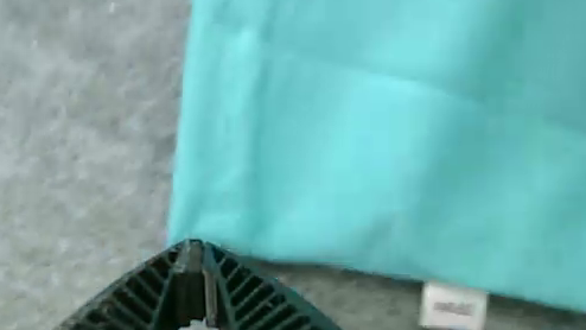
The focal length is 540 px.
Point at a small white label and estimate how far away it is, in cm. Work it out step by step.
Position in the image: (453, 306)
Opposite edges: (421, 304), (485, 312)
Apparent span = sqrt((485 - 421)^2 + (312 - 304)^2) = 64 px
Actual span: about 1.5 cm
Depth = focal length * actual span / apparent span = 540 * 1.5 / 64 = 12.7 cm
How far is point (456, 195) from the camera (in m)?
0.12
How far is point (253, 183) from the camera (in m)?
0.12
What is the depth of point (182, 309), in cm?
11.3
